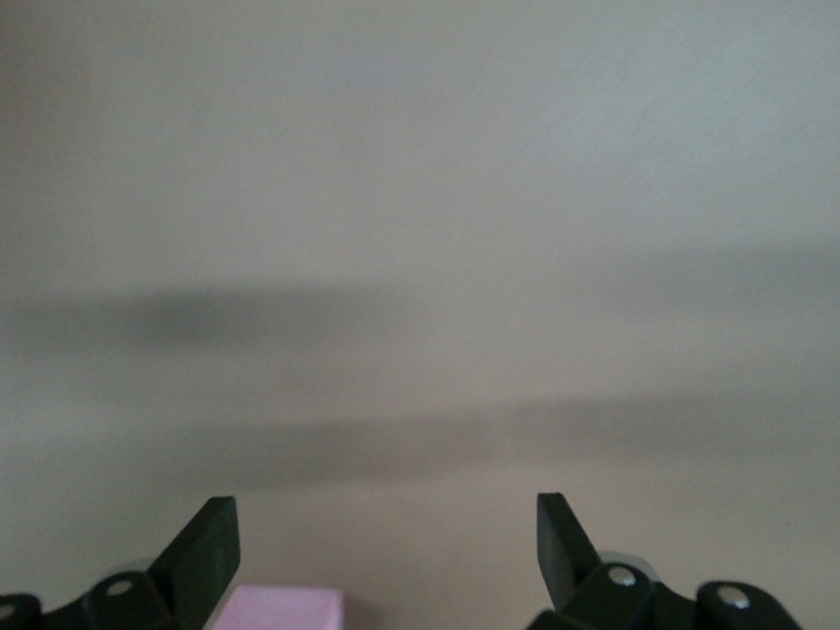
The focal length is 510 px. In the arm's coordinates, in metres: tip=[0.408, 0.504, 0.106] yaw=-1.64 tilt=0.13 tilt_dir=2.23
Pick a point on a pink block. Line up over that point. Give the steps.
Pink block: pixel (255, 607)
Spot straight below the gripper: (419, 390)
Gap right in the image: about -0.094 m
Gap up in the image: about -0.126 m
Image right, in the arm's axes = (cos(yaw), sin(yaw)) = (cos(-1.64), sin(-1.64)) = (-0.069, -0.998)
Image up, in the arm's axes = (-sin(yaw), cos(yaw)) = (0.998, -0.069)
Move = gap right * image right + gap up * image up = -0.094 * (-0.069, -0.998) + (-0.126) * (0.998, -0.069) = (-0.119, 0.103) m
Target = tip + move = (0.408, 0.504) + (-0.119, 0.103) = (0.289, 0.607) m
Length of the move = sqrt((-0.119)^2 + 0.103^2) = 0.157 m
Lined up already (within 0.02 m)? 0.157 >= 0.02, so no
